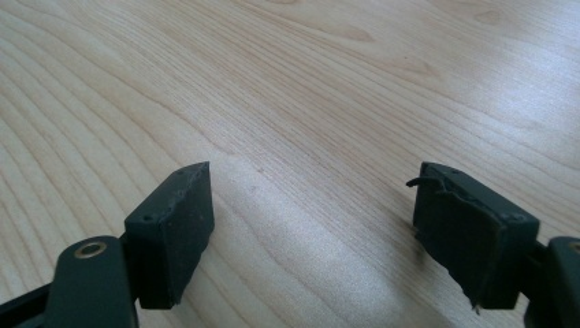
Give me the depth of point x=405, y=224. (Unit: inches) Reply in plain English.
Answer:
4.1 inches from the camera.
Point x=349, y=123 from point x=311, y=110, distance, in inches? Reply in plain English.
Answer:
About 0.7 inches.
What's the spatial distance between point x=294, y=92 and point x=405, y=224, in inches? Reply in plain English.
Answer:
Roughly 2.9 inches in a straight line.
Tell me the distance from the viewpoint to point x=219, y=167. (Unit: inches) Reply in plain English.
Answer:
I'd estimate 4.6 inches.
Give me the depth of point x=294, y=92. (Unit: inches) Reply in plain English.
Answer:
Estimated at 5.3 inches.
Does point x=311, y=110 fall at a range of less than 3.7 inches from the camera? (Y/N)
Answer:
N
